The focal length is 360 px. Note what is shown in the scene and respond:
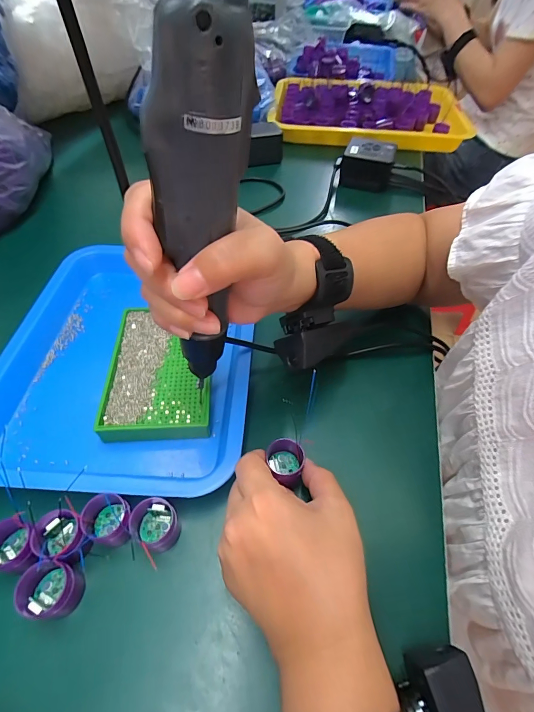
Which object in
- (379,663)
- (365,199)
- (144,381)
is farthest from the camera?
(365,199)

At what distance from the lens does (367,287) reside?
0.981ft

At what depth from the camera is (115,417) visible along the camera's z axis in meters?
0.293

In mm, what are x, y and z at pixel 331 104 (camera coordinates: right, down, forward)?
(134, -521, 736)

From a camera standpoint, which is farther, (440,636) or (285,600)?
(440,636)

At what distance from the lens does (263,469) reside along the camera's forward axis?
0.731 feet

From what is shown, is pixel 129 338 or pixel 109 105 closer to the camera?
pixel 129 338

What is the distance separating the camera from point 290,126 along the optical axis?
0.652 m

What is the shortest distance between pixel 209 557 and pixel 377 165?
1.895 feet

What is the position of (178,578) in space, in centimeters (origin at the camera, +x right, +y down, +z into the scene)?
(-6.0, 15.2, 24.3)

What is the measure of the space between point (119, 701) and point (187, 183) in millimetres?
288

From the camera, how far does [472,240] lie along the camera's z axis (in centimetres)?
26.5

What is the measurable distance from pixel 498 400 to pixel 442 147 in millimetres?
633

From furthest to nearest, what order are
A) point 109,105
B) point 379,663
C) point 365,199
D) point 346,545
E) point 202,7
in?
point 109,105, point 365,199, point 346,545, point 379,663, point 202,7

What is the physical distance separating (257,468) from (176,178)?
0.550 ft

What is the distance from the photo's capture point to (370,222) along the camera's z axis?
1.071 feet

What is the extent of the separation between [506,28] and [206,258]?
1.096 meters

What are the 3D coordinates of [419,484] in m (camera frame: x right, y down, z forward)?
(0.126, 0.106, 0.293)

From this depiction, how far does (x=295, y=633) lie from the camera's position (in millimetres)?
180

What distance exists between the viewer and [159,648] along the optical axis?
22.2cm

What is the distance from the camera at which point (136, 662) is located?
0.219 metres

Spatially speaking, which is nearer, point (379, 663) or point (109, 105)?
point (379, 663)

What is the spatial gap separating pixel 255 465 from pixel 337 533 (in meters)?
0.062
